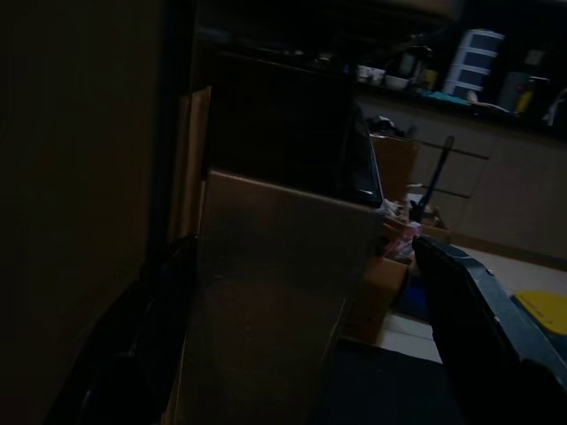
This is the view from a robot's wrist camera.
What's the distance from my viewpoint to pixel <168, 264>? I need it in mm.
About 83 mm.
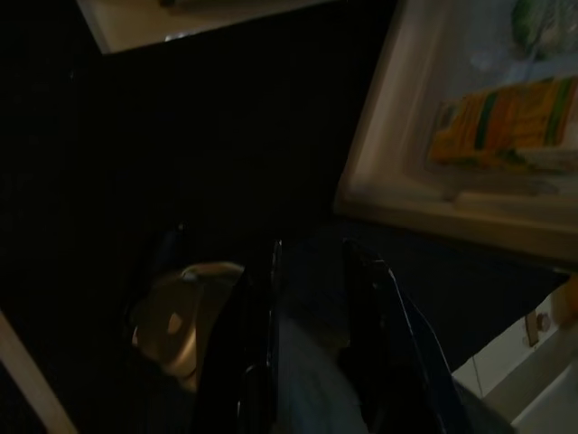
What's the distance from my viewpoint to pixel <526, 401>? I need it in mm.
About 922 mm.
